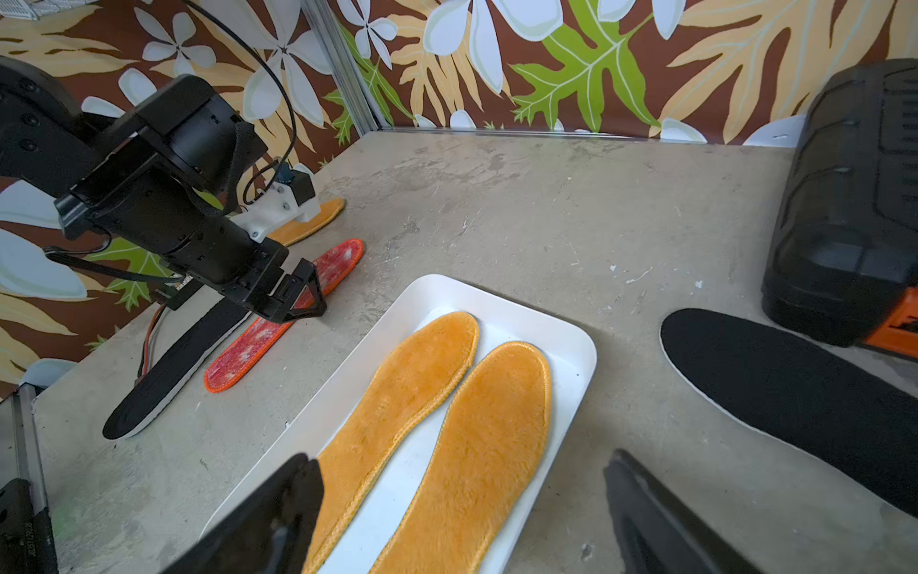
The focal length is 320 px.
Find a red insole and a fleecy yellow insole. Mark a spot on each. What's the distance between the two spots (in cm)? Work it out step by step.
Red insole: pixel (339, 259), depth ≈ 44.5 cm
Fleecy yellow insole: pixel (489, 449), depth ≈ 23.5 cm
Difference in the image plane ≈ 23.5 cm
Depth difference = 44.5 − 23.5 = 21.0 cm
Distance = √(difference in the image plane² + depth difference²) = √(23.5² + 21.0²) = 31.5 cm
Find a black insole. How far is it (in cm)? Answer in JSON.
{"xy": [798, 393], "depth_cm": 21.1}
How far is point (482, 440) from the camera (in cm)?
24.0
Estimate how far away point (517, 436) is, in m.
0.234
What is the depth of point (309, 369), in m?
0.348
